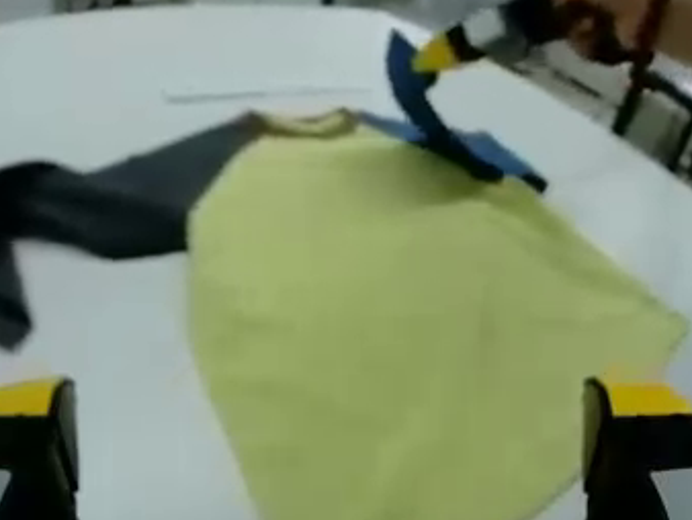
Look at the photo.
**Question:** What's the range from the camera to the shirt at pixel (x=412, y=334)?
**Answer:** ~26 centimeters

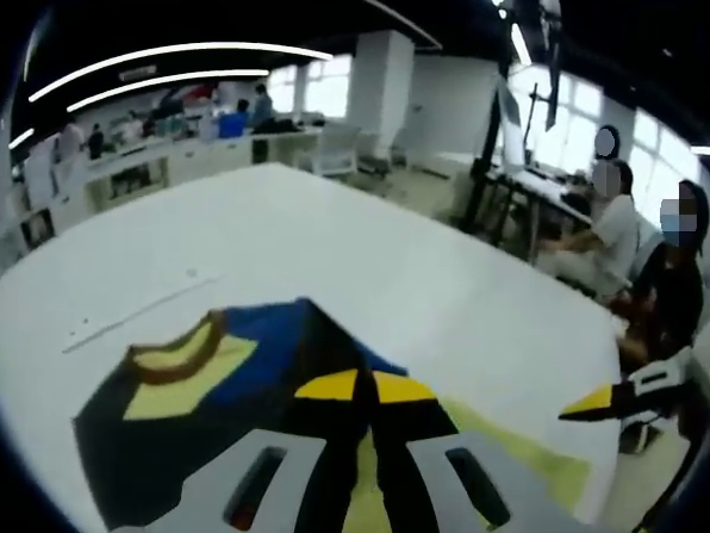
**Question:** What's the range from the camera to the spot at (x=319, y=236)?
**Answer:** ~44 centimeters

